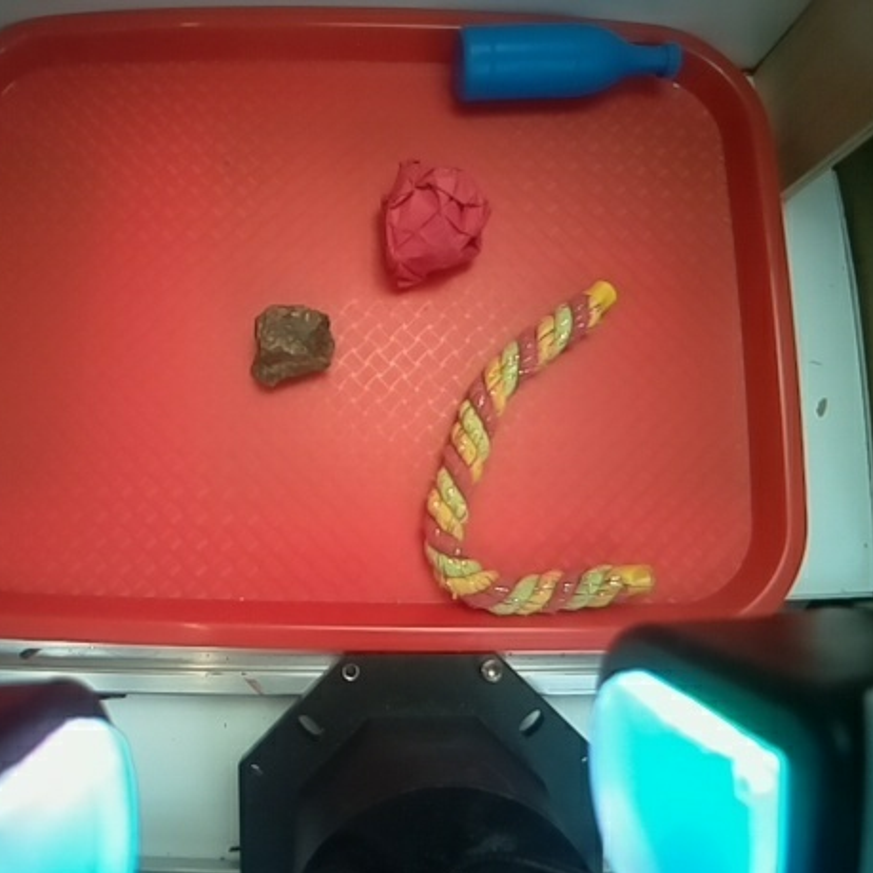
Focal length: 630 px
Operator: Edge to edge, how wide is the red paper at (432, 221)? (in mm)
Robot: Close to 44 mm.
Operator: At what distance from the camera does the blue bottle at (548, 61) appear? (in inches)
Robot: Estimated at 11.3 in.
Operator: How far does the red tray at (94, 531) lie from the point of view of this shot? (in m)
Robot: The red tray at (94, 531) sits about 0.285 m away.
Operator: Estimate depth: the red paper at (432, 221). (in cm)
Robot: Approximately 26.0 cm.
